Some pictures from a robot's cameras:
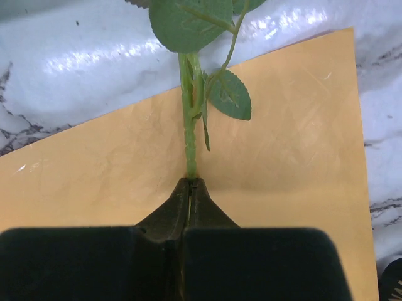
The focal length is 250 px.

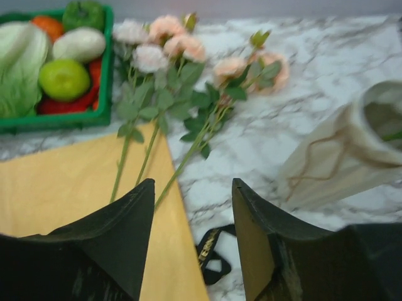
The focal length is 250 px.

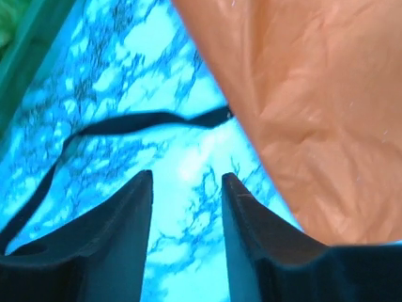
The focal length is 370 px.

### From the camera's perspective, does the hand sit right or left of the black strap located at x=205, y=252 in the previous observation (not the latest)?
left

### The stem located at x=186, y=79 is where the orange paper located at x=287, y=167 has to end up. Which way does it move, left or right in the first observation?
left

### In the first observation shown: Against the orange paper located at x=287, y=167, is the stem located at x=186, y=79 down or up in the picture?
up

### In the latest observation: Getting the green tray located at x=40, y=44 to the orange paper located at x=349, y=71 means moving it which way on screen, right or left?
right

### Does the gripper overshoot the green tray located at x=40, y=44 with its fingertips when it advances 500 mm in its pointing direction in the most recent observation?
yes

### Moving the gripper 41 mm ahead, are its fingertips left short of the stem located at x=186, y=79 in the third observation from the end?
no

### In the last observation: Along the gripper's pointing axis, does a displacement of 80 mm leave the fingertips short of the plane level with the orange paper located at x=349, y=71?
yes

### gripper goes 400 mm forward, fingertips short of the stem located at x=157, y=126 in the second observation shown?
no

